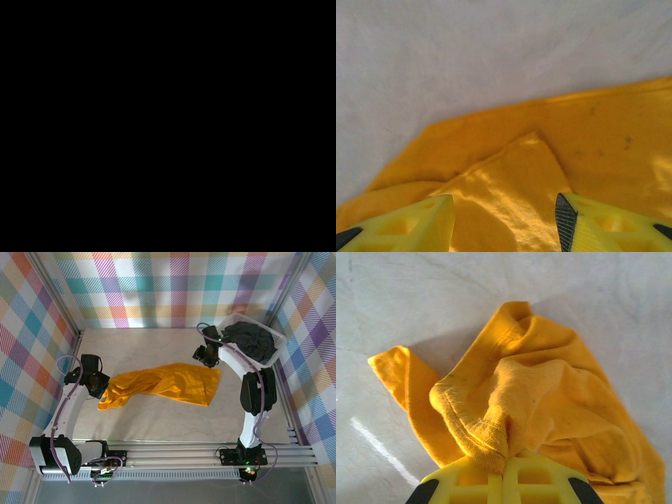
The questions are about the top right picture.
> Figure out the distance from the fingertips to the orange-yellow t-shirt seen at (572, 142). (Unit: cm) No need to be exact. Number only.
10
